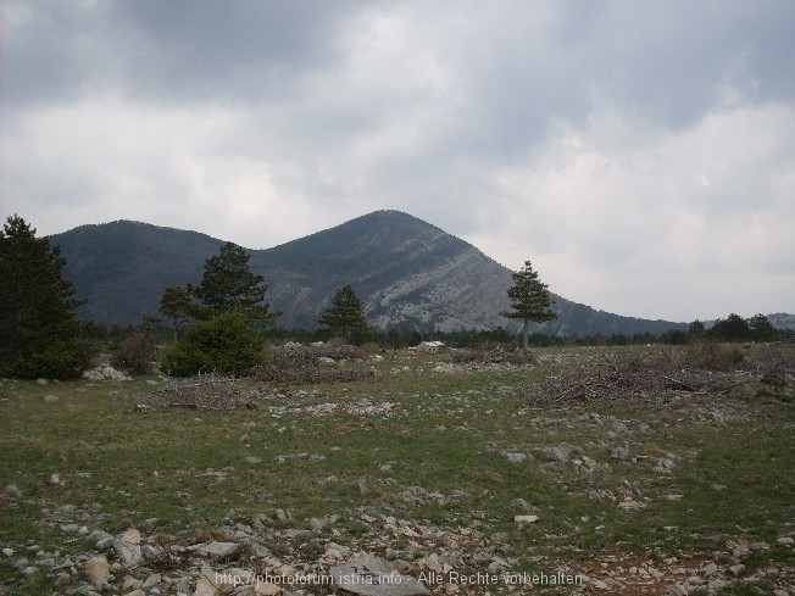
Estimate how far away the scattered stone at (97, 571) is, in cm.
518.8
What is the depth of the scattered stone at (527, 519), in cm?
769.9
